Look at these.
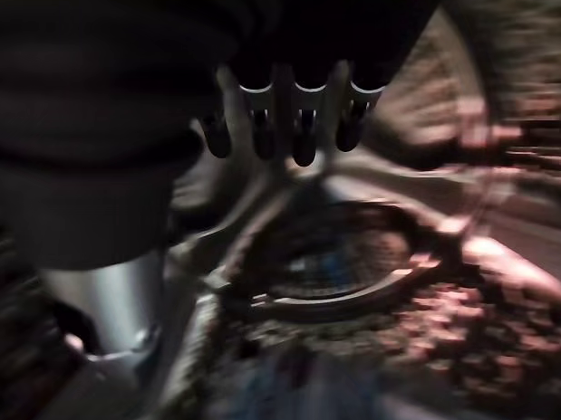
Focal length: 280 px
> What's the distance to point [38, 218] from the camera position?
approx. 7.3 cm
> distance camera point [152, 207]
approx. 8.6 cm
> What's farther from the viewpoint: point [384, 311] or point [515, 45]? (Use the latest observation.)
point [384, 311]
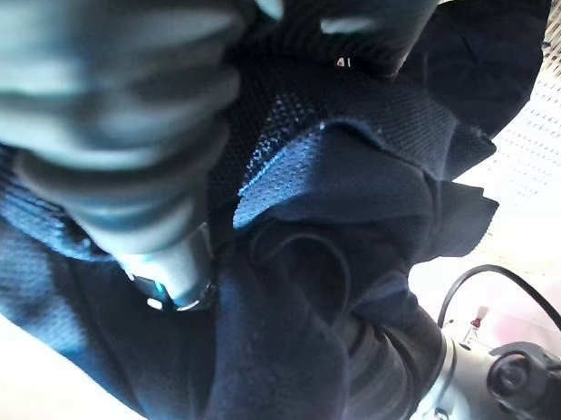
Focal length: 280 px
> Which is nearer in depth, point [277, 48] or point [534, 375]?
point [277, 48]
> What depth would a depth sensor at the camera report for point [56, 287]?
approx. 6.4 cm
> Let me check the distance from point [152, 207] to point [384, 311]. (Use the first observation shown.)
approx. 42.5 cm
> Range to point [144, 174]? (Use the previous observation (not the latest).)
approx. 7.3 cm
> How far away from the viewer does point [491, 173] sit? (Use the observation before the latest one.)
approx. 39.6 cm
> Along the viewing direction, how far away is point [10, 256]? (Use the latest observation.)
approx. 6.1 cm
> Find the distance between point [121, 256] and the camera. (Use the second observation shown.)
approx. 6.4 cm
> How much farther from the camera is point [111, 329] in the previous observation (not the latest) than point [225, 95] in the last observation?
5.3 cm
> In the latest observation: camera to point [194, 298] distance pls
approx. 7.3 cm
